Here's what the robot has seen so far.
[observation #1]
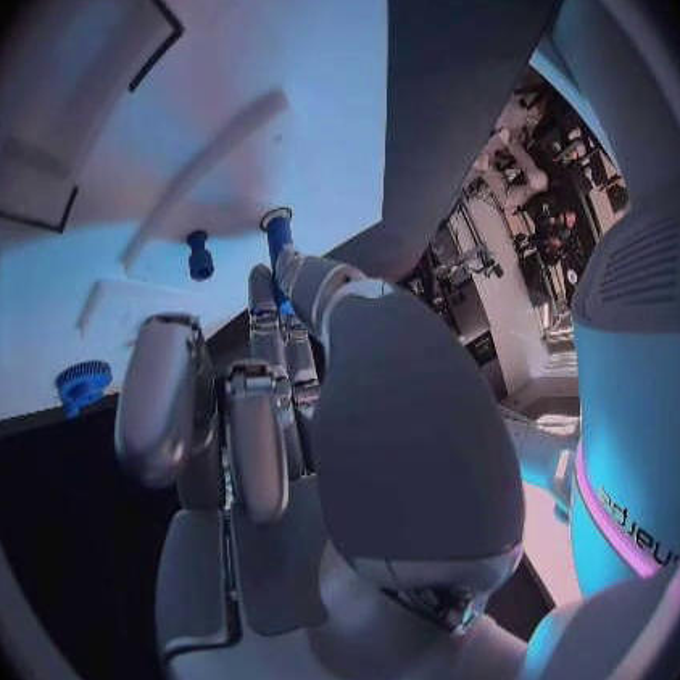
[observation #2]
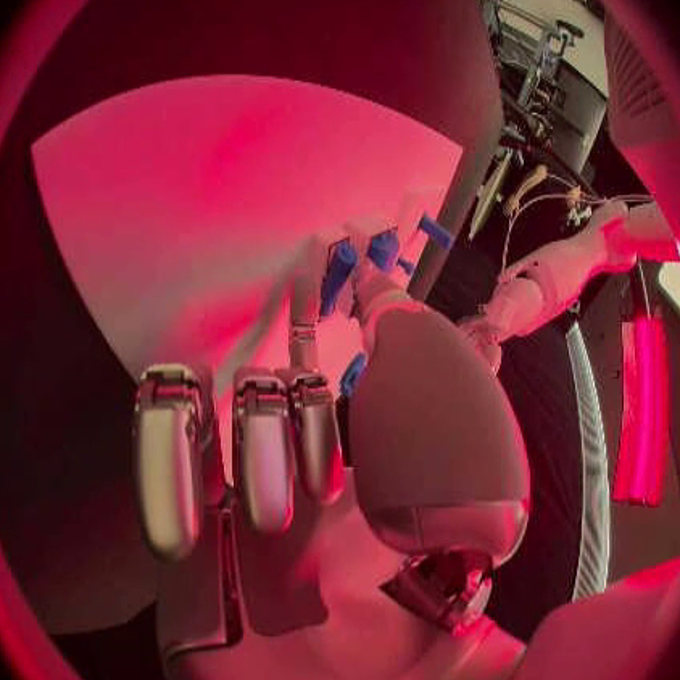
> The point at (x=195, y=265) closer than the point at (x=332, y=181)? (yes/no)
Yes
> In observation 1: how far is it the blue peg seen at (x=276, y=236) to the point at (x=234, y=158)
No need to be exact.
2 inches
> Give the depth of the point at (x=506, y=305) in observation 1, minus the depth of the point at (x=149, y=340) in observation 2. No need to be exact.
85 inches
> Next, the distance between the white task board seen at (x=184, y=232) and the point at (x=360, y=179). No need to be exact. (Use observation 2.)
4 inches
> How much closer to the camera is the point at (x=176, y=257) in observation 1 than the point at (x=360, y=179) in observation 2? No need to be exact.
1 inch
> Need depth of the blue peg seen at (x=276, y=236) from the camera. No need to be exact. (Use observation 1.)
5 inches
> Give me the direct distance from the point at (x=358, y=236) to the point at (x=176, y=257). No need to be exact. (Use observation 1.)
7 inches
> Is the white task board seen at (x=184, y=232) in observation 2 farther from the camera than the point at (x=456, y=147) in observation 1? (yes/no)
No
